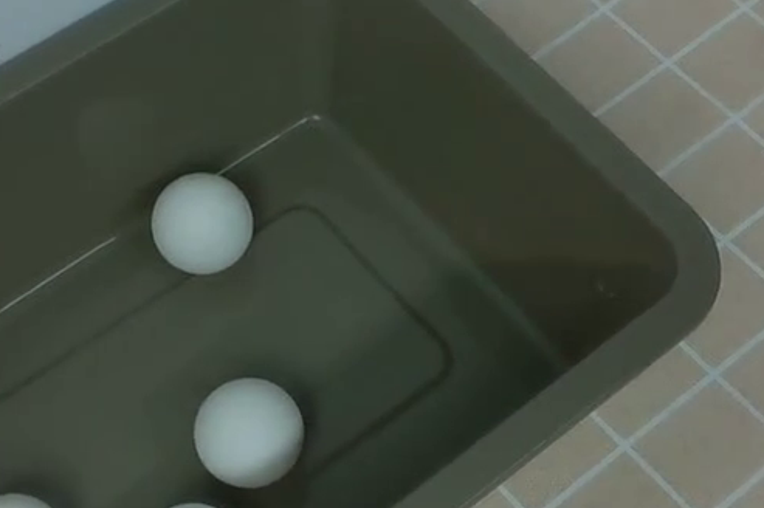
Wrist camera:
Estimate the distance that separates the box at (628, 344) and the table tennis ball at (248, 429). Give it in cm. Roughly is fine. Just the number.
13
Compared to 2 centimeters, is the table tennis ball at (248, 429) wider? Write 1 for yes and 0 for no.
1
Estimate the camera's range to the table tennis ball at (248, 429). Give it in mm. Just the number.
490
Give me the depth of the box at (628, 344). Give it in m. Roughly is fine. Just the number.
0.45
